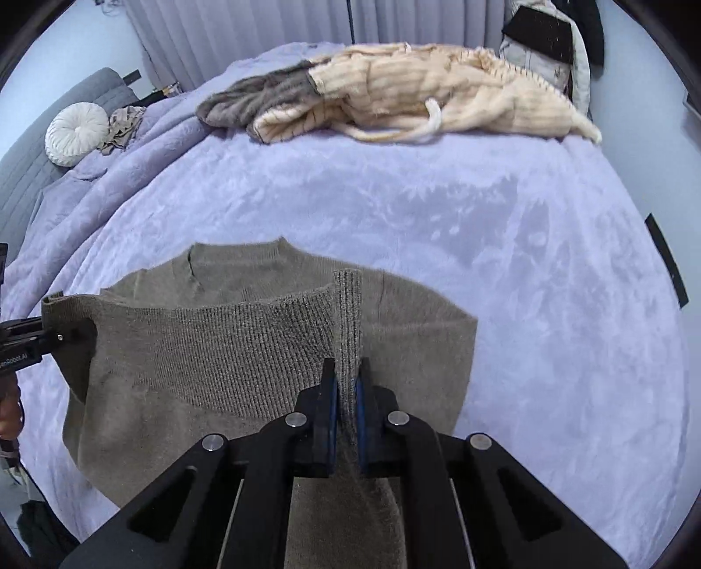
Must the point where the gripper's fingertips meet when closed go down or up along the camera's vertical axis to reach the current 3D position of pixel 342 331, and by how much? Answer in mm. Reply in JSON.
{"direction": "up", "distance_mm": 21}

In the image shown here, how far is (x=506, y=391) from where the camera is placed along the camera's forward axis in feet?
0.61

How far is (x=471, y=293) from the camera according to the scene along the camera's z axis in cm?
23.4

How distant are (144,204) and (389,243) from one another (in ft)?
1.55

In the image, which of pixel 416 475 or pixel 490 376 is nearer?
pixel 416 475

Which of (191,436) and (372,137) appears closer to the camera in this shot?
(191,436)

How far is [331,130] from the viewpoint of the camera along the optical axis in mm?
399

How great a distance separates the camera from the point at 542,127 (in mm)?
319

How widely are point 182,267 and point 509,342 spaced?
37.3cm

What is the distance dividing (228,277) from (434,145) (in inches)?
13.51

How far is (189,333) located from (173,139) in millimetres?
574

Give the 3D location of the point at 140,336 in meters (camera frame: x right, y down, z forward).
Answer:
(-0.168, 0.032, 0.173)

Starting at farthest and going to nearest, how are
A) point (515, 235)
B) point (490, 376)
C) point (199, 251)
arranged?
point (199, 251)
point (515, 235)
point (490, 376)

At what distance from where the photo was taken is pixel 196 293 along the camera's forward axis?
0.28 meters

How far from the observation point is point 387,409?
83mm

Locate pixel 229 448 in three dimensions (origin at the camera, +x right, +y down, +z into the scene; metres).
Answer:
(-0.033, 0.043, 0.062)

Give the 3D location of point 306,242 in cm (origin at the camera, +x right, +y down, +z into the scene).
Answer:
(-4.1, -5.9, 28.2)

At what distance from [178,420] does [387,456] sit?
18.2 centimetres

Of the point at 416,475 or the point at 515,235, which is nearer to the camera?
the point at 416,475

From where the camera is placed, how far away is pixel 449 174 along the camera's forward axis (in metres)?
0.31

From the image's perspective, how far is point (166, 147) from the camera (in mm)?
452

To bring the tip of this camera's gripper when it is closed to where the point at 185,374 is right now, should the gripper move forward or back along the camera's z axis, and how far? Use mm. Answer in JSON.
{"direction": "forward", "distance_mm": 38}

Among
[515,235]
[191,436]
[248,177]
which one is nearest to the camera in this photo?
[191,436]

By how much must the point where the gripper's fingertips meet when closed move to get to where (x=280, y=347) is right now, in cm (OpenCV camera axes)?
(-3.8, -0.8, 2.0)

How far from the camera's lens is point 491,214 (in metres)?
0.27

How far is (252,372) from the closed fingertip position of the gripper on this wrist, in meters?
0.06

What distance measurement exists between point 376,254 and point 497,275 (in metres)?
0.12
